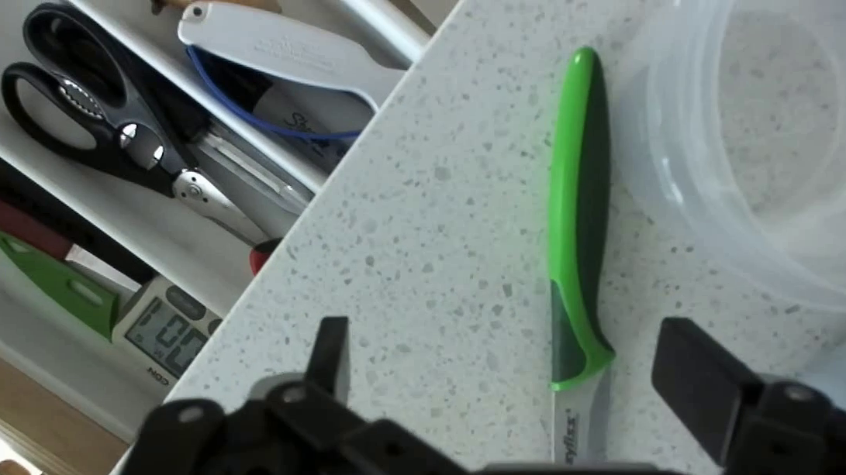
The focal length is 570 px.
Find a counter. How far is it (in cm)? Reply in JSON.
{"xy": [435, 270], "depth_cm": 21.2}
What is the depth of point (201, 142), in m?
0.346
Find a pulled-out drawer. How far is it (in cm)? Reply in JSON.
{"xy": [10, 396], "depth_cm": 31.0}
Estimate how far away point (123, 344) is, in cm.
35.6
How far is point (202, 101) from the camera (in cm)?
31.8
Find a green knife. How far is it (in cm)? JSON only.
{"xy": [575, 256], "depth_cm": 19.9}
